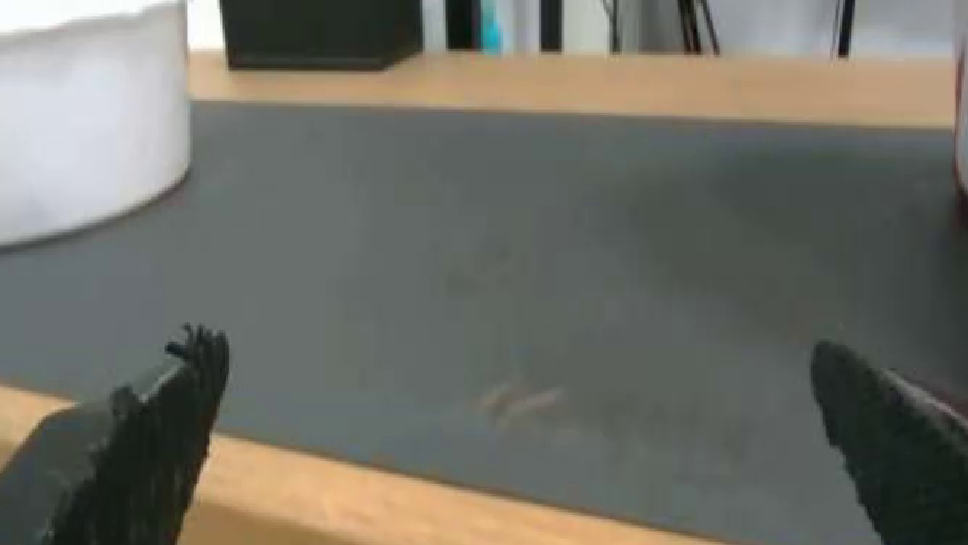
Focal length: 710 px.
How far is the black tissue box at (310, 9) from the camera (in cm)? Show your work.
Real size ≈ 22.5 cm
Endpoints: (223, 16), (421, 2)
Size in the image = √((421 − 223)² + (16 − 2)²) = 198 px
Distance from the camera = focal length × real size ÷ size in the image = 710 × 22.5 ÷ 198 = 80.7 cm
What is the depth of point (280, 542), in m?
0.24
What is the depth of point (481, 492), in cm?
23.2
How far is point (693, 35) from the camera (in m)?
2.67
